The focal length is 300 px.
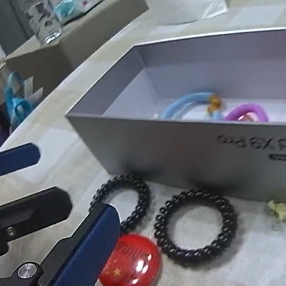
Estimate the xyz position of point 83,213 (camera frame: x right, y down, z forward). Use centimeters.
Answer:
(-5.0, 5.5, 23.1)

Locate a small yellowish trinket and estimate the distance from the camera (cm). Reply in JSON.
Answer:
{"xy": [278, 210], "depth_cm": 14.6}

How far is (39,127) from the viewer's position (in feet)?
1.29

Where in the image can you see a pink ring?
(245, 110)

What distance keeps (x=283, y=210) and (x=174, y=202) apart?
6.9 centimetres

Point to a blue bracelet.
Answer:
[184,103]

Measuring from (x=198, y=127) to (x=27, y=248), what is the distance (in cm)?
18.9

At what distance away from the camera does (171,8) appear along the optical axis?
0.44 meters

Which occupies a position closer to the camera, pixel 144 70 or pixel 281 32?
pixel 281 32

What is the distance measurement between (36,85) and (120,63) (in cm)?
52.9

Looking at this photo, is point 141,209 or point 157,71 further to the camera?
point 157,71

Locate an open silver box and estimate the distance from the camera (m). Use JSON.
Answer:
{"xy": [236, 157], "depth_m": 0.142}

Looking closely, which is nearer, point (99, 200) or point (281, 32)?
point (281, 32)

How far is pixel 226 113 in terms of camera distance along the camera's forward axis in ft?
0.76

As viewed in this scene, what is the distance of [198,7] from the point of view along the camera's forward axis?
0.42m

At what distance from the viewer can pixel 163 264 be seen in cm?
16.5

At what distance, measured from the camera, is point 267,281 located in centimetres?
12.7

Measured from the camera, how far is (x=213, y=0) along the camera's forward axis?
42.2 cm

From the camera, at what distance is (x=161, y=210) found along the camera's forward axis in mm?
186

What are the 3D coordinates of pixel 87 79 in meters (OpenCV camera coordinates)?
(-0.088, -0.093, 0.439)

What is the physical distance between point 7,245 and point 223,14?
0.41 m

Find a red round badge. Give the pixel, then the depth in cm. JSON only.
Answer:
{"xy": [131, 267], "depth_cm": 16.5}
